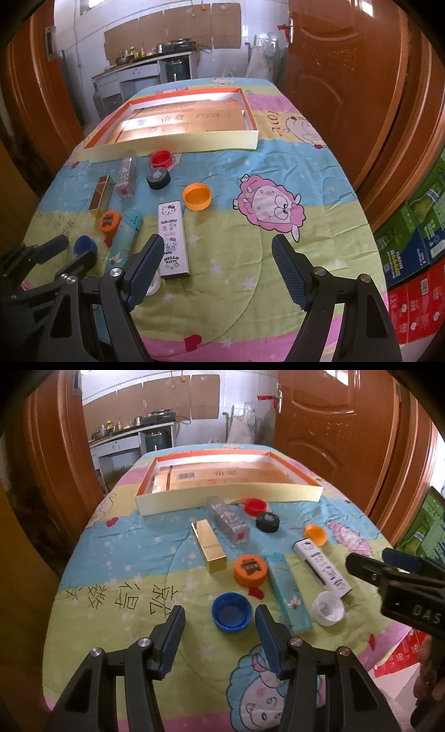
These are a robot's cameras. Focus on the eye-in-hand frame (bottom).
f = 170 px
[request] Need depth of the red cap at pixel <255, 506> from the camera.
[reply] 8.9 inches or so.
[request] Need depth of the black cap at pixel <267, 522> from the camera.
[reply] 7.6 inches or so.
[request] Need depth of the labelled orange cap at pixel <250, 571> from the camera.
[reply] 5.8 inches or so.
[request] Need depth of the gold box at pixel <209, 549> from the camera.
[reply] 6.2 inches or so.
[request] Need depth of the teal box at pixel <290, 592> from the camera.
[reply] 5.3 inches or so.
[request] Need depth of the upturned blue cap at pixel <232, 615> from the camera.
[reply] 5.2 inches or so.
